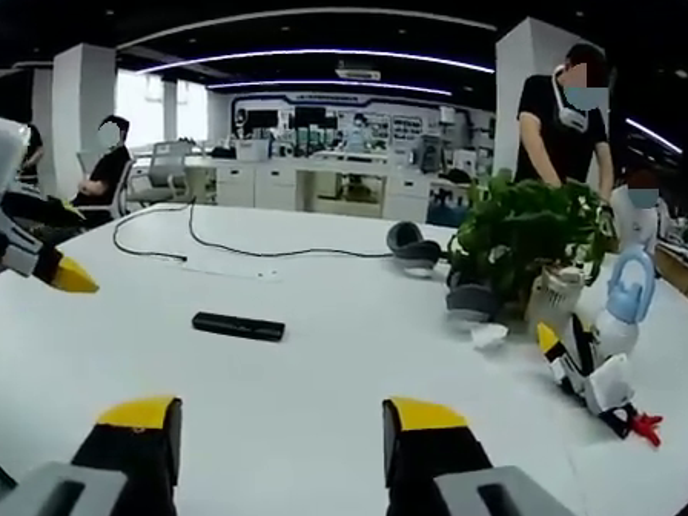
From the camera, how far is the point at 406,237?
2.855 ft

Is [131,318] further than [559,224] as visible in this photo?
No

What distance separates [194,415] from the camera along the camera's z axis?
31.3cm

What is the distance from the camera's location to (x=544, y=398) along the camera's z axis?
0.404 m

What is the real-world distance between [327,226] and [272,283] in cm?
50.0

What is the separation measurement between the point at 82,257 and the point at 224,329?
55.5 centimetres

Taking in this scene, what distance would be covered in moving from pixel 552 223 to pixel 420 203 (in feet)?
7.179

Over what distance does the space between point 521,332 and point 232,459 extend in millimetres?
574

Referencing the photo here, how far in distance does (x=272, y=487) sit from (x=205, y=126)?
238.73 inches

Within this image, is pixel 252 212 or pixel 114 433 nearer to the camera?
pixel 114 433

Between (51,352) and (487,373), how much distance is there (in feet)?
2.249

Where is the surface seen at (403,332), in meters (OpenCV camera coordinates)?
(0.106, 0.128, 0.551)

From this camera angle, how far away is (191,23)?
306.1 centimetres

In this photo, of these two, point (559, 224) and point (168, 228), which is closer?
point (559, 224)

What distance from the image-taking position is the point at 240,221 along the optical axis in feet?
3.569

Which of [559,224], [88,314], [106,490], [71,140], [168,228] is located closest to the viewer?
[106,490]

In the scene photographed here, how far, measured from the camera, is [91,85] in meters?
2.521

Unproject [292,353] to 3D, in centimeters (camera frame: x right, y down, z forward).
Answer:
(-7.3, 14.1, 45.8)

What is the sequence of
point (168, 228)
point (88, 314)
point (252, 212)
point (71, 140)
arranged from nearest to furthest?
point (88, 314), point (168, 228), point (252, 212), point (71, 140)

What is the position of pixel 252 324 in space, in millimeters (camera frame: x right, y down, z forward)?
(-143, 107, 493)

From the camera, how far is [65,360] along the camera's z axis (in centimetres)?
32.6

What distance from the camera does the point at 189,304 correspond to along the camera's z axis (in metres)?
0.543

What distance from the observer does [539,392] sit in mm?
417
